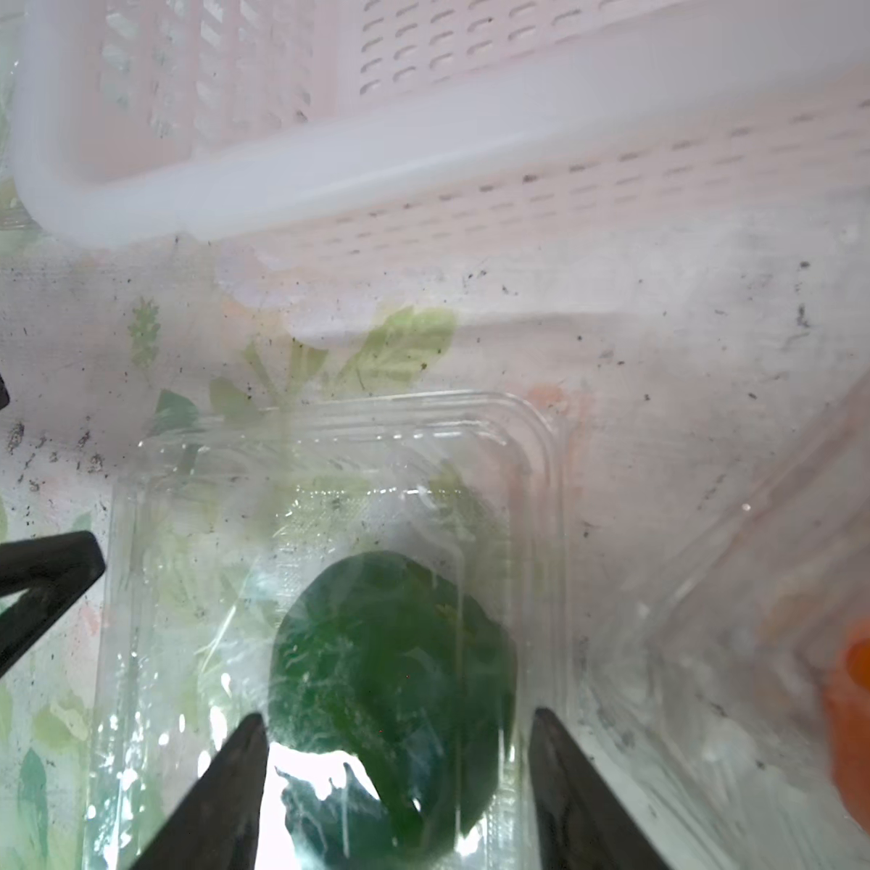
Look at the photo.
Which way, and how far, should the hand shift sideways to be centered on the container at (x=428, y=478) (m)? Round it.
0.01 m right.
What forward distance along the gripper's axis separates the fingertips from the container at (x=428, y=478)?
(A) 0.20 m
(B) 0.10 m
(B)
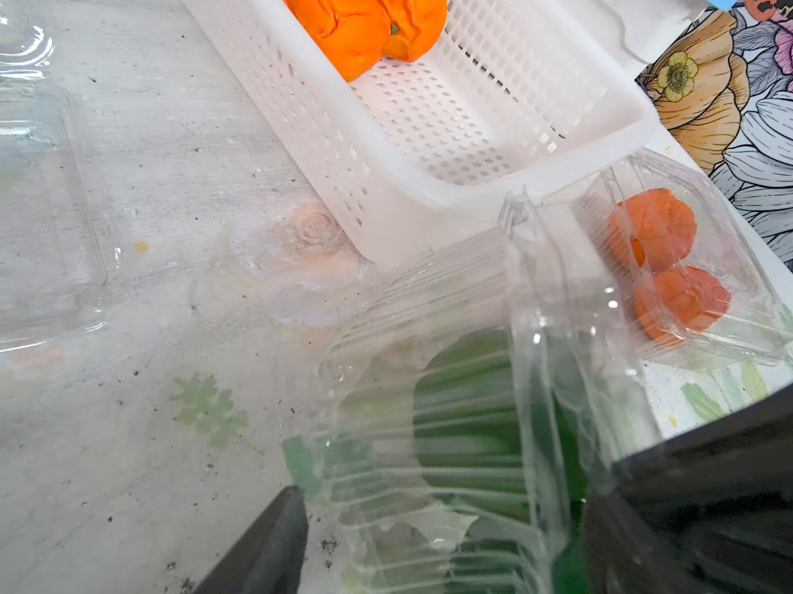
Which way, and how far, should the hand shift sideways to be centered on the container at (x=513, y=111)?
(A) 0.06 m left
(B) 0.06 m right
(B)
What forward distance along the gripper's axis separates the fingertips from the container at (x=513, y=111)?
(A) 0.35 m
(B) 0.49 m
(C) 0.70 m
(A)
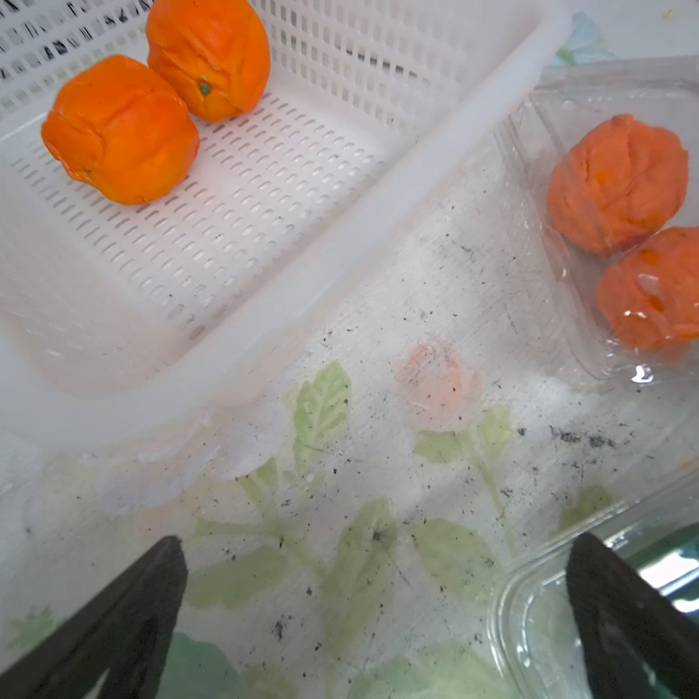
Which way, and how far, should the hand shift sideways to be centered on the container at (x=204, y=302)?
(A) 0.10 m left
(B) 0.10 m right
(A)
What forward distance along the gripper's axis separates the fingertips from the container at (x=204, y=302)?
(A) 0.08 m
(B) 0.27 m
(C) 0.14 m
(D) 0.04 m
(C)
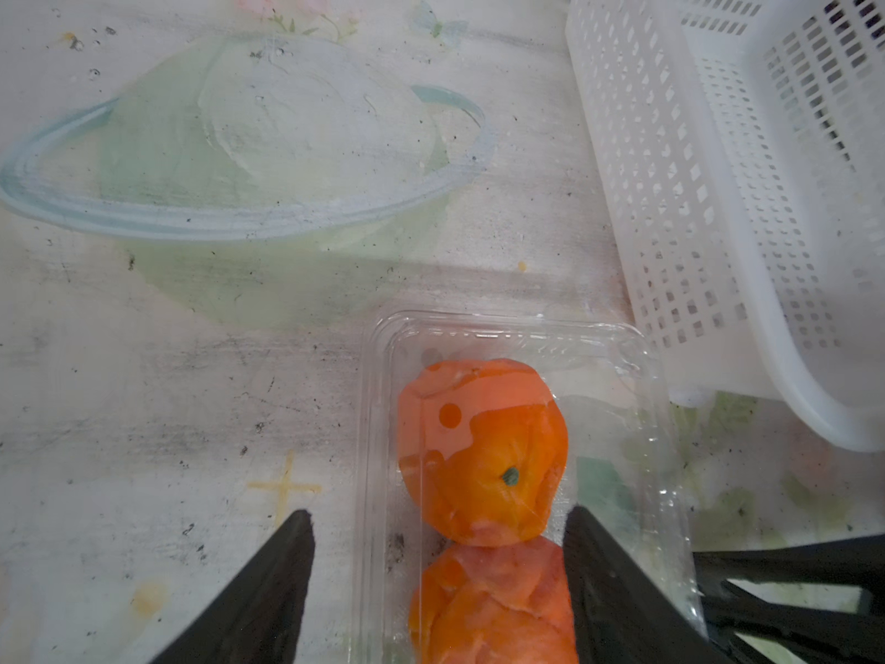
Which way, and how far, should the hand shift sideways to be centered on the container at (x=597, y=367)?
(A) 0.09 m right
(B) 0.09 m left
(A)
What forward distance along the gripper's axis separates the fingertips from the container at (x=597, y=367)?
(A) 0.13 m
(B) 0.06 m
(A)
